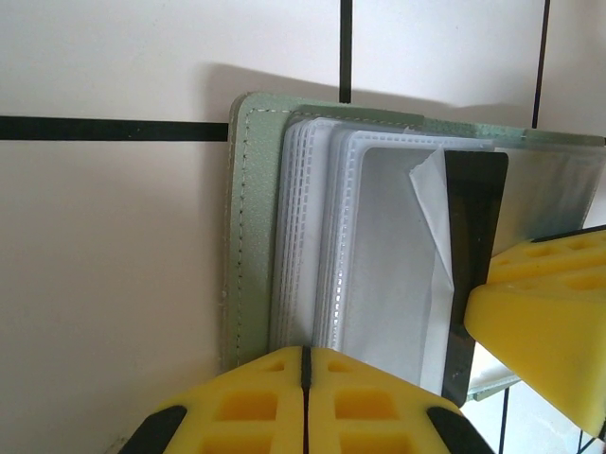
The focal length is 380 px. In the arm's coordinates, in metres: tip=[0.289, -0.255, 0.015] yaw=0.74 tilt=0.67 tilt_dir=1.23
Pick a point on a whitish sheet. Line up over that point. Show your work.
Whitish sheet: at (431, 227)
Spot straight below the gripper: (290, 352)
Gap right in the picture ≈ 0.032 m
Gap up in the picture ≈ 0.033 m
Picture right, in the arm's axes = (cos(yaw), sin(yaw)) = (cos(0.74), sin(0.74)) = (0.738, 0.674)
Picture up, in the arm's axes = (-sin(yaw), cos(yaw)) = (-0.674, 0.738)
Move = gap right × picture right + gap up × picture up = 0.032 × (0.738, 0.674) + 0.033 × (-0.674, 0.738) = (0.001, 0.046) m
Target = tip + move = (0.289, -0.255) + (0.001, 0.046) = (0.290, -0.209) m
Distance to move = √(0.001² + 0.046²) = 0.046 m
Lined up already (within 0.02 m)? 0.046 ≥ 0.02, so no
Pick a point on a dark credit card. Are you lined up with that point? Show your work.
Dark credit card: at (475, 218)
Spot straight below the gripper: (290, 352)
Gap right in the picture ≈ 0.049 m
Gap up in the picture ≈ 0.035 m
Picture right, in the arm's axes = (cos(yaw), sin(yaw)) = (cos(0.74), sin(0.74)) = (0.738, 0.674)
Picture up, in the arm's axes = (-sin(yaw), cos(yaw)) = (-0.674, 0.738)
Move = gap right × picture right + gap up × picture up = 0.049 × (0.738, 0.674) + 0.035 × (-0.674, 0.738) = (0.013, 0.059) m
Target = tip + move = (0.289, -0.255) + (0.013, 0.059) = (0.302, -0.196) m
Distance to move = √(0.013² + 0.059²) = 0.060 m
Lined up (within 0.02 m)? 0.060 ≥ 0.02, so no
